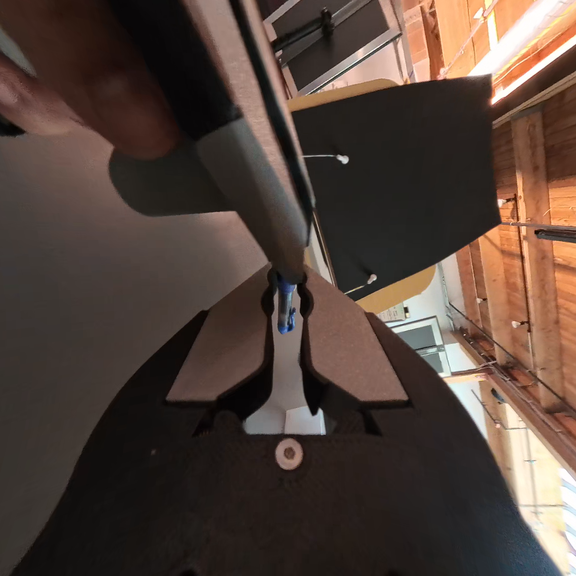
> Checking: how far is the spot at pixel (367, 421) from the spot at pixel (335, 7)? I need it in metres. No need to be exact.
0.97 m.
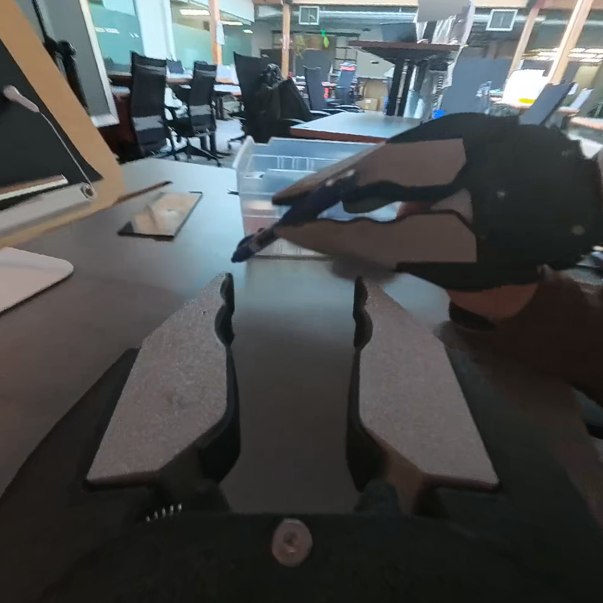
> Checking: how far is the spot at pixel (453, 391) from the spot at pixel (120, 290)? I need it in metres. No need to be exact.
0.33 m.
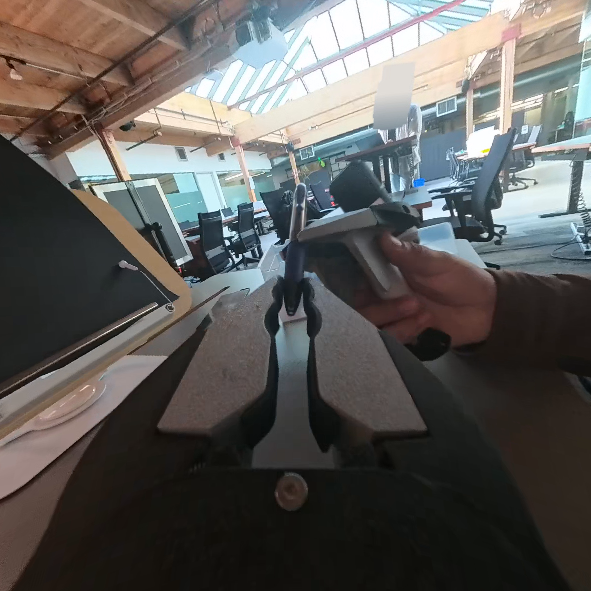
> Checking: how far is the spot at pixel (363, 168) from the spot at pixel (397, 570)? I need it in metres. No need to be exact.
0.29 m.
